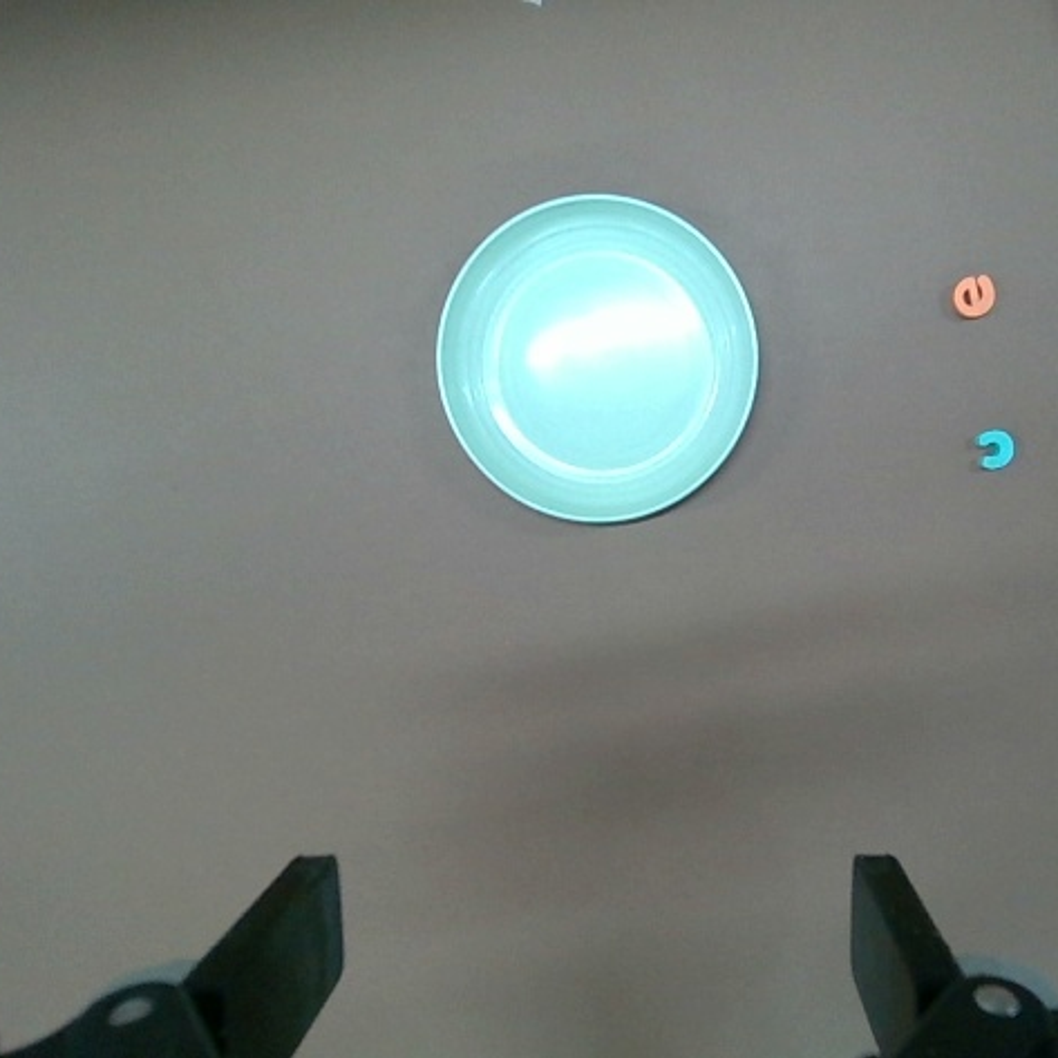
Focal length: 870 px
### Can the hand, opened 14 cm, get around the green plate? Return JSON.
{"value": false}

